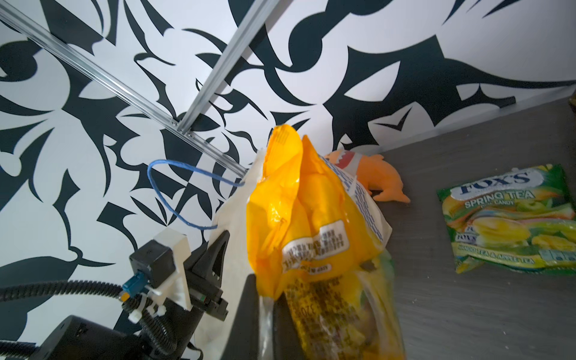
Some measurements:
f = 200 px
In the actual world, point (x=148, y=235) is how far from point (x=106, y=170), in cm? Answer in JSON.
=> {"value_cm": 21.6}
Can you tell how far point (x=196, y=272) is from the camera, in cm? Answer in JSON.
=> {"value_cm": 25.9}
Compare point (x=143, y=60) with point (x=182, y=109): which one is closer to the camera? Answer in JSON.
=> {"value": "point (x=143, y=60)"}
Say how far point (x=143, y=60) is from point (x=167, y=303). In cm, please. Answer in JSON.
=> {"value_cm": 55.3}
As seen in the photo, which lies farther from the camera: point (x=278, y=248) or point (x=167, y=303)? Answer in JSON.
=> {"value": "point (x=167, y=303)"}
